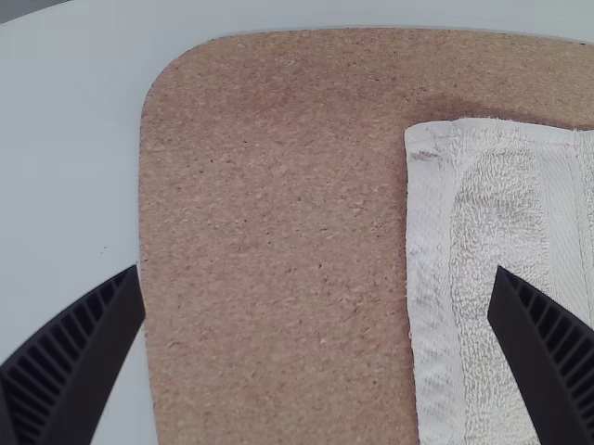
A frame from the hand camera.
the towel at pixel (500, 222) z distance from camera	19.5 cm
line length the surface at (341, 331) to the towel at pixel (500, 222)	7.7 cm
camera range to the surface at (221, 260)	18.5 cm
camera-to-surface at (419, 423) distance	17.6 cm
lens-to-surface at (134, 83) distance	20.0 cm
